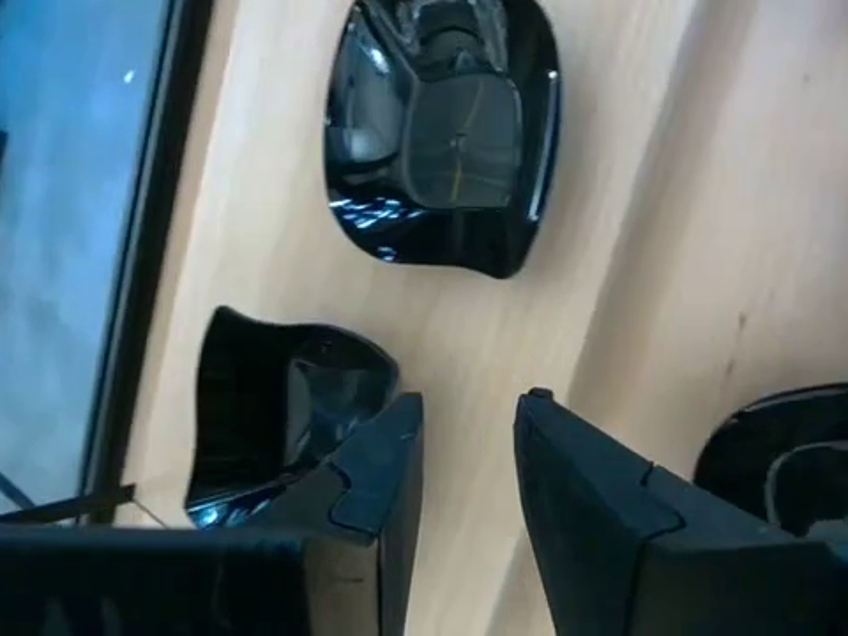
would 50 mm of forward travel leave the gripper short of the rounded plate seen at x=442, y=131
Yep
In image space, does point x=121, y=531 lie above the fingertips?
Nope
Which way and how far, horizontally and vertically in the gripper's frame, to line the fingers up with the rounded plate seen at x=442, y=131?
Right: 1 mm, then up: 51 mm
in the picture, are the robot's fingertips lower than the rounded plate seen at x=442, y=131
Yep
